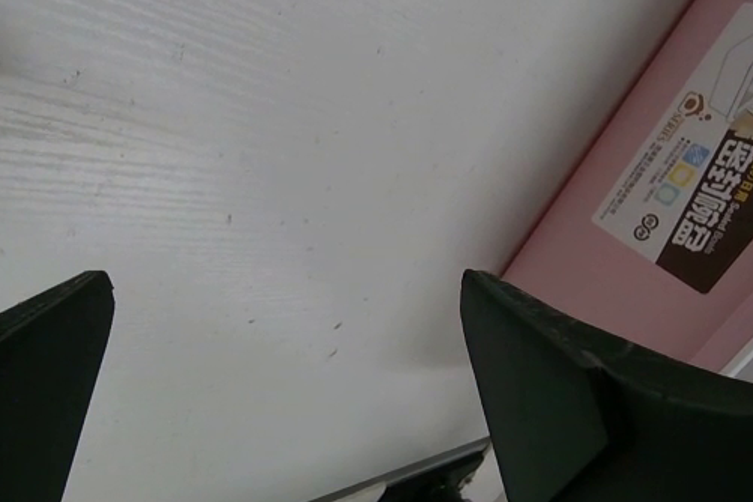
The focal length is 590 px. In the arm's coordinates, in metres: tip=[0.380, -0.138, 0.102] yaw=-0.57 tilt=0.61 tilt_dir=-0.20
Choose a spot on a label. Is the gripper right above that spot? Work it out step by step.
Label: pixel (699, 188)
Spot straight below the gripper: (152, 135)
Gap right in the image ≈ 0.285 m
Gap up in the image ≈ -0.093 m
Image right, in the arm's axes = (cos(yaw), sin(yaw)) = (cos(-0.57), sin(-0.57)) = (0.842, -0.540)
Image up, in the arm's axes = (-sin(yaw), cos(yaw)) = (0.540, 0.842)
Move = gap right · image right + gap up · image up = 0.285 · (0.842, -0.540) + (-0.093) · (0.540, 0.842) = (0.190, -0.232) m
Target = tip + move = (0.380, -0.138) + (0.190, -0.232) = (0.570, -0.370) m
Length of the move = √(0.190² + (-0.232)²) = 0.300 m
Lined up (within 0.02 m)? 0.300 ≥ 0.02, so no
